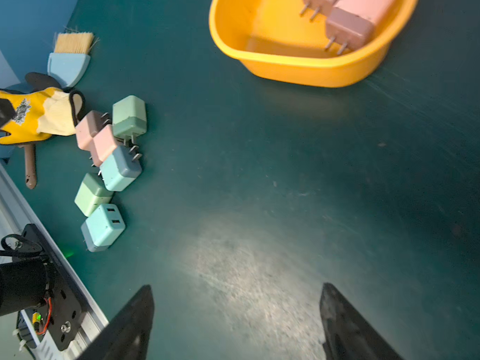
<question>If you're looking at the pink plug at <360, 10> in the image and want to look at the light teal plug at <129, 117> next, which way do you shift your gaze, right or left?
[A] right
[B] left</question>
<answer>B</answer>
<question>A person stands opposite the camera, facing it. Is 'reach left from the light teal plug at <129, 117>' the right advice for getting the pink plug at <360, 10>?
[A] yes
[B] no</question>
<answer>A</answer>
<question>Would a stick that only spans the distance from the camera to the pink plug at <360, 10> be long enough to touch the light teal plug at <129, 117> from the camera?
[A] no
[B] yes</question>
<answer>A</answer>
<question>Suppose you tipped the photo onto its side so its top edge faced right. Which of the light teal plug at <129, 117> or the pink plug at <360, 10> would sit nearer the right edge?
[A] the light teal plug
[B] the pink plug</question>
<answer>B</answer>
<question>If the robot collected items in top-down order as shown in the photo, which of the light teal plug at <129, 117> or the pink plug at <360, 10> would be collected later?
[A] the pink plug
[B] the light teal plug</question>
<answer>B</answer>
